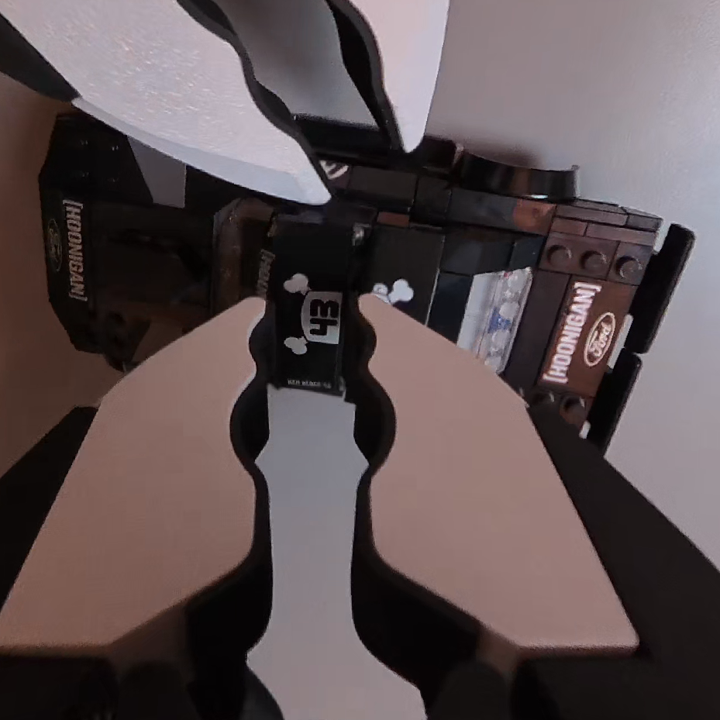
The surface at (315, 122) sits 16 cm from the camera.
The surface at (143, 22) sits 9 cm from the camera.
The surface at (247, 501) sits 8 cm from the camera.
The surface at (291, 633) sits 27 cm from the camera.
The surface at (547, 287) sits 15 cm from the camera.
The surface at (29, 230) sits 19 cm from the camera.
